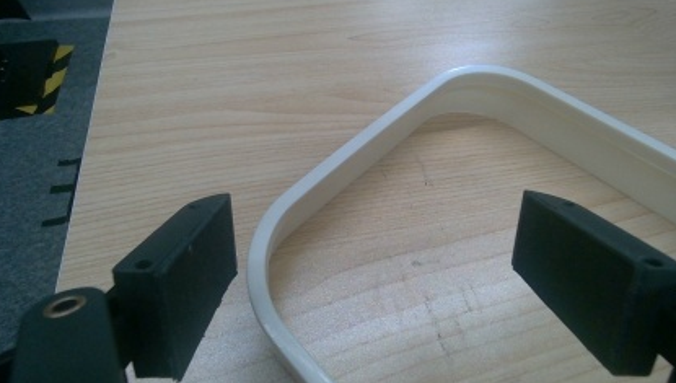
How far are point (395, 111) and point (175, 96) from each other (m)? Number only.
0.131
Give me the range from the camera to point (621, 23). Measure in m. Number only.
0.270
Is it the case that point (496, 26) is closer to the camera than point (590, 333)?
No
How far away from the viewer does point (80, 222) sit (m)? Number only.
0.159
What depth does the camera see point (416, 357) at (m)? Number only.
0.134
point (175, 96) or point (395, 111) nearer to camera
point (395, 111)
